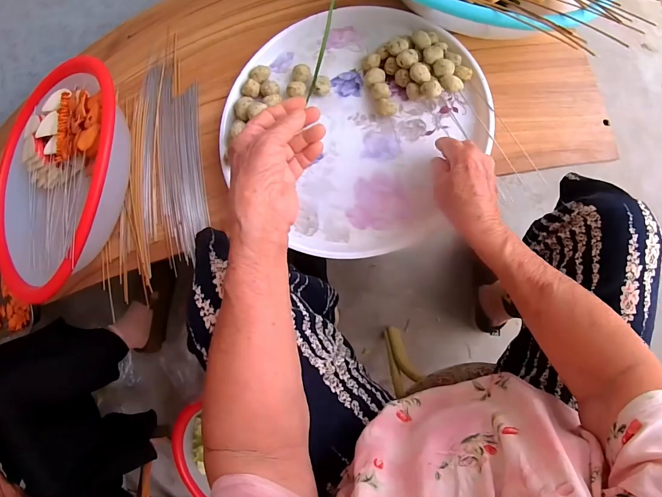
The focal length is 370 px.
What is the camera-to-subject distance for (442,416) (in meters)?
0.323

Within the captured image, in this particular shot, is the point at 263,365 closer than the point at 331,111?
Yes

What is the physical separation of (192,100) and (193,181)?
13.0 centimetres

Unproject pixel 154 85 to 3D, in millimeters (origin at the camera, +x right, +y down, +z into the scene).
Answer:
(-311, -266, 527)

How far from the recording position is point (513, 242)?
30.8 cm

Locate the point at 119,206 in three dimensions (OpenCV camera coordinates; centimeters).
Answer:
(-33.9, -7.0, 51.2)

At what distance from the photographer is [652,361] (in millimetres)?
201

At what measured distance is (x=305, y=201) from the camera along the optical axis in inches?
18.43

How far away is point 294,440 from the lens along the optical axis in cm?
28.7

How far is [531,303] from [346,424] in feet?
0.706

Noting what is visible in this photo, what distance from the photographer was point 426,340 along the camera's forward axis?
741mm

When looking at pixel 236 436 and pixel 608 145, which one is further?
pixel 608 145

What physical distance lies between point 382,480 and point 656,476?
20.6cm

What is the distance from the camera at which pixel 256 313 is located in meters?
0.281

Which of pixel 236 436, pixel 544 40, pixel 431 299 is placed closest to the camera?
pixel 236 436

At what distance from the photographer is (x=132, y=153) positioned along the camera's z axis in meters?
0.526

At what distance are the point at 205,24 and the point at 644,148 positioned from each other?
1024mm

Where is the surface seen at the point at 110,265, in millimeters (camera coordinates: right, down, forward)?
(-367, 19, 528)

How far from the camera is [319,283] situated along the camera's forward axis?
464 mm

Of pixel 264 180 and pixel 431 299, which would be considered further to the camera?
pixel 431 299

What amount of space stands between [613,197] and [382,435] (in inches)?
13.25

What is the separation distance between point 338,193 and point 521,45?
13.25 inches

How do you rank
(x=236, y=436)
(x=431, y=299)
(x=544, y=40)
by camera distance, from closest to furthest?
1. (x=236, y=436)
2. (x=544, y=40)
3. (x=431, y=299)
